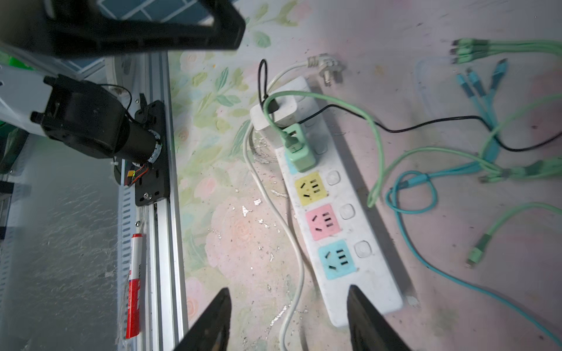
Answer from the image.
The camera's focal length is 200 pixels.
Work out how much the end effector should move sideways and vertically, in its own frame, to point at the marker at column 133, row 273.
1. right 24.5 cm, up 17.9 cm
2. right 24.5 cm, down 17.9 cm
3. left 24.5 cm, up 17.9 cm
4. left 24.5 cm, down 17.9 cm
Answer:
4.
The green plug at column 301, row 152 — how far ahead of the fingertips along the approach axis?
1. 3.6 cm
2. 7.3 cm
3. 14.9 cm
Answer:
3.
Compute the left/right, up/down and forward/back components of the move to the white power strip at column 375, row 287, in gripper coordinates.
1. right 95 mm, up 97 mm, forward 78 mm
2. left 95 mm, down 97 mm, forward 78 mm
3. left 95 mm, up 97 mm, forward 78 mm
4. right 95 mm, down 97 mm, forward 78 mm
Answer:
4.
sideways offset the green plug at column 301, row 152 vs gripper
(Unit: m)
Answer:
Right 0.019 m
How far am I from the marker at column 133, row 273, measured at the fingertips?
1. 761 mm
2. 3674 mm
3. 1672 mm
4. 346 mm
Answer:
4.
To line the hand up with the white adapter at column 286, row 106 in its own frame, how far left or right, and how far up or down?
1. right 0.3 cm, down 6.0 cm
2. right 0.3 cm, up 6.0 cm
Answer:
2.
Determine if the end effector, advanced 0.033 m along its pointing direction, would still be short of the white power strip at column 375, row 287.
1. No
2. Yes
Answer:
2.
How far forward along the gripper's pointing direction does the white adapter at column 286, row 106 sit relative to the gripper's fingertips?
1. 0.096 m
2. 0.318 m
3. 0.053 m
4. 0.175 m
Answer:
4.
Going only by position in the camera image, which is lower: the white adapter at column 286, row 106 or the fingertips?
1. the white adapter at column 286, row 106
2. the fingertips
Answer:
2.
